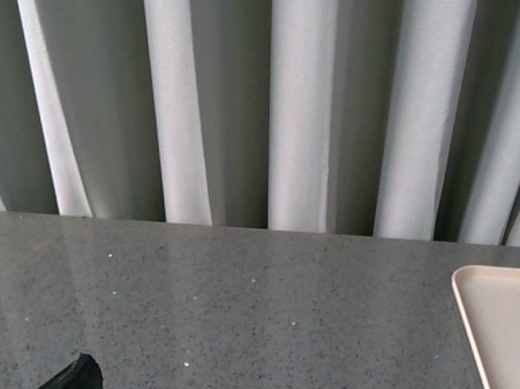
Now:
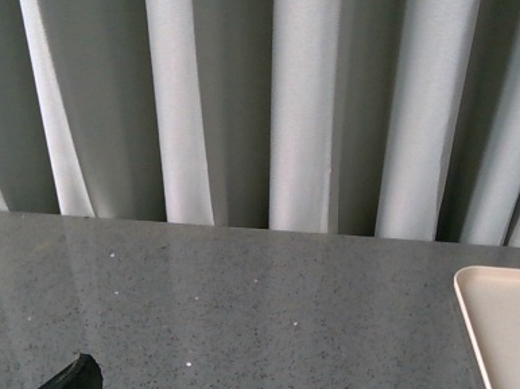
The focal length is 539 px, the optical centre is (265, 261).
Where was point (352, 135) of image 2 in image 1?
[350, 134]
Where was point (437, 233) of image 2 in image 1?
[435, 232]
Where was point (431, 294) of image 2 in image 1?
[430, 293]
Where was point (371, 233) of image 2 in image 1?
[369, 233]
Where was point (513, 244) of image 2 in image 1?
[511, 243]
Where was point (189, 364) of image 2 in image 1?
[187, 364]
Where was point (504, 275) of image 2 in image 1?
[502, 274]
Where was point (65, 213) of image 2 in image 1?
[63, 213]
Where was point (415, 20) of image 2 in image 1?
[413, 20]
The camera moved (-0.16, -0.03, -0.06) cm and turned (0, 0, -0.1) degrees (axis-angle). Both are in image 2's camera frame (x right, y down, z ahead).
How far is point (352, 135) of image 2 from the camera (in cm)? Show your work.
In image 1: (350, 134)
Lens distortion: small
Without the rotation = (350, 134) rotated by (0, 0, 0.1) degrees = (350, 134)
Shift in x = 350 - 352 = -2 px, too small to triangulate
Depth by eye ≈ 61.1 cm
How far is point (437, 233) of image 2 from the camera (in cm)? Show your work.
In image 1: (435, 232)
Lens distortion: small
Without the rotation = (435, 232) rotated by (0, 0, 0.1) degrees = (435, 232)
Shift in x = 435 - 437 = -2 px, too small to triangulate
Depth by eye ≈ 69.1 cm
